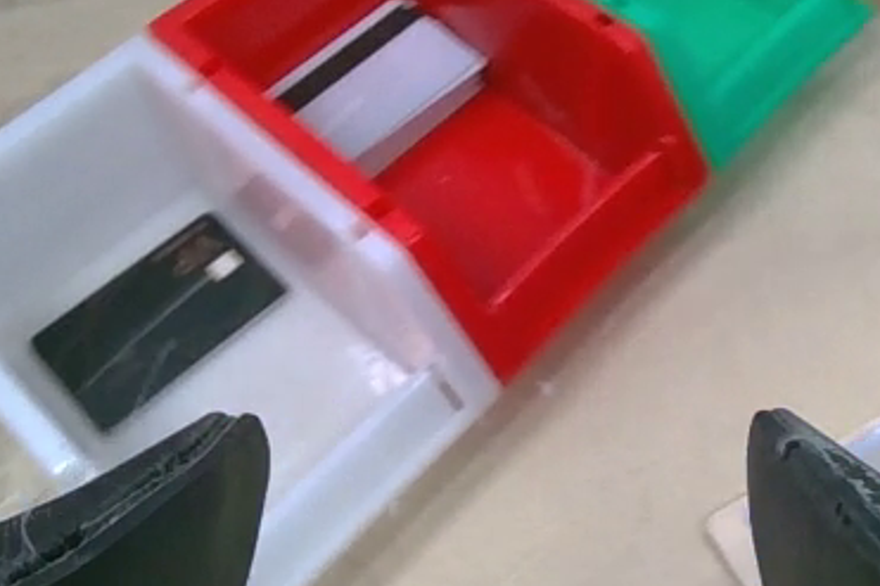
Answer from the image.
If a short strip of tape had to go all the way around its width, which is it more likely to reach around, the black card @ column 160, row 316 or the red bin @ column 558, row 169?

the black card

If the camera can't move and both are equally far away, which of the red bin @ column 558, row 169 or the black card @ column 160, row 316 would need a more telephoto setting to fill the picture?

the black card

